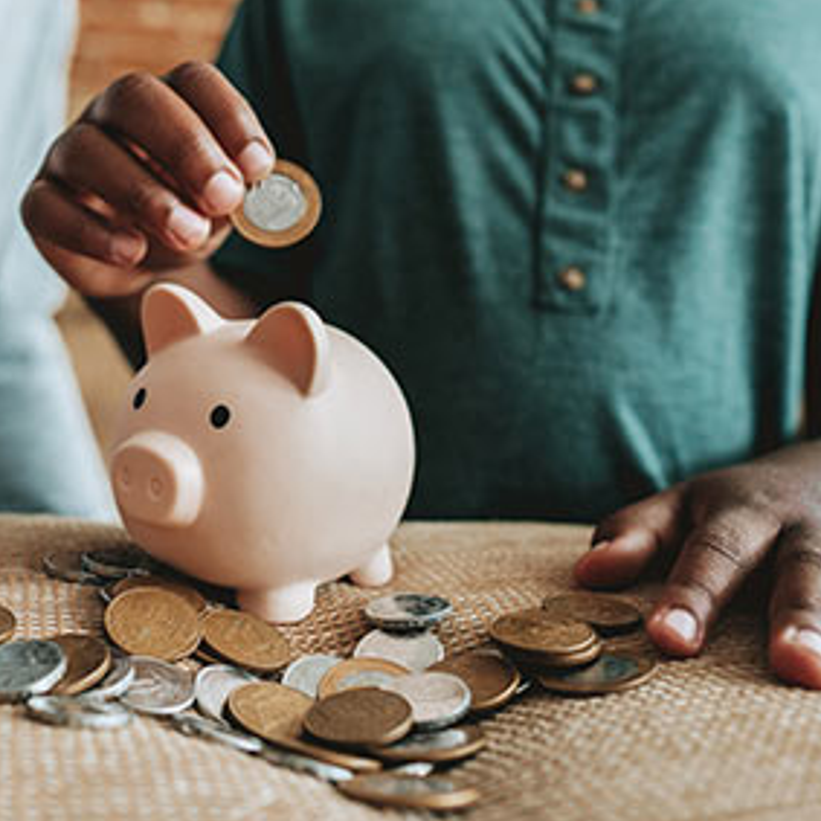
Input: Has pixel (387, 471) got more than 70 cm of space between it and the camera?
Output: nope
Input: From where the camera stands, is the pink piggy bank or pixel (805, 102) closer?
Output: the pink piggy bank
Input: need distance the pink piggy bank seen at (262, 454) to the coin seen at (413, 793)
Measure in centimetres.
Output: 8.1 cm
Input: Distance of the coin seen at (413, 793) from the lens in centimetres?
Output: 29.1 cm
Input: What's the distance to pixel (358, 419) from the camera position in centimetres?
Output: 35.5 cm
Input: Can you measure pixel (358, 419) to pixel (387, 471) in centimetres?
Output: 1.4 cm
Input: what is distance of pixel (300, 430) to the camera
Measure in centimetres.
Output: 34.5 cm
